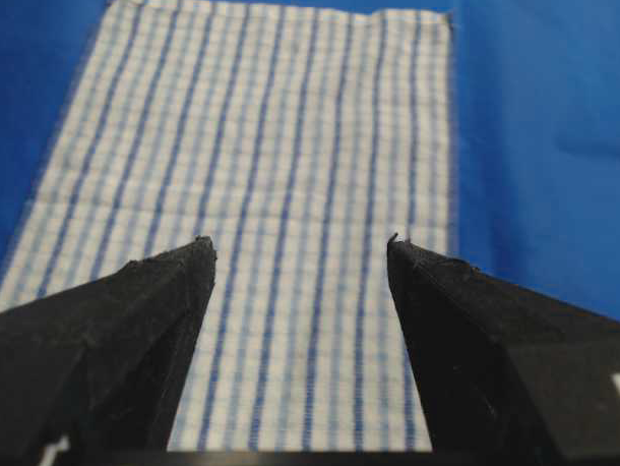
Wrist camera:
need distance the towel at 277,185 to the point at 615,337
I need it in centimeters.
around 31.3 cm
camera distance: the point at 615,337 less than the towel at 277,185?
yep
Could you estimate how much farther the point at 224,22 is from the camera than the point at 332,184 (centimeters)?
around 6.5 cm
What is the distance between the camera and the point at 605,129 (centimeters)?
around 43.5 cm
